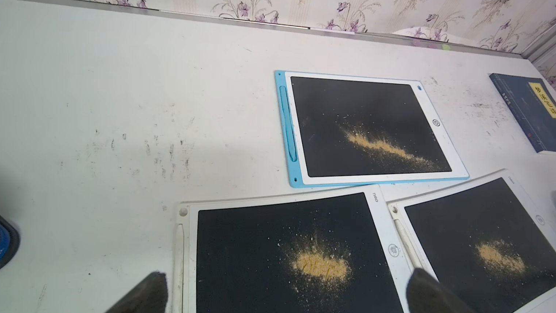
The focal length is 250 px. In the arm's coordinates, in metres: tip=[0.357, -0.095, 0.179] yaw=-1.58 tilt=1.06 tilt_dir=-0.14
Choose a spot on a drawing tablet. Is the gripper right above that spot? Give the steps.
Drawing tablet: at (363, 130)
Where the gripper would land: (249, 301)
Error right in the picture ~ 0.156 m
Error up in the picture ~ 0.208 m
Picture right, in the arm's axes = (cos(yaw), sin(yaw)) = (cos(-1.58), sin(-1.58)) = (-0.009, -1.000)
Picture up, in the arm's axes = (-sin(yaw), cos(yaw)) = (1.000, -0.009)
Move = error right * picture right + error up * picture up = 0.156 * (-0.009, -1.000) + 0.208 * (1.000, -0.009) = (0.207, -0.158) m
Target = tip + move = (0.357, -0.095) + (0.207, -0.158) = (0.564, -0.253) m
Length of the move = sqrt(0.207**2 + (-0.158)**2) = 0.260 m
Lined up (within 0.02 m)? 0.260 >= 0.02, so no
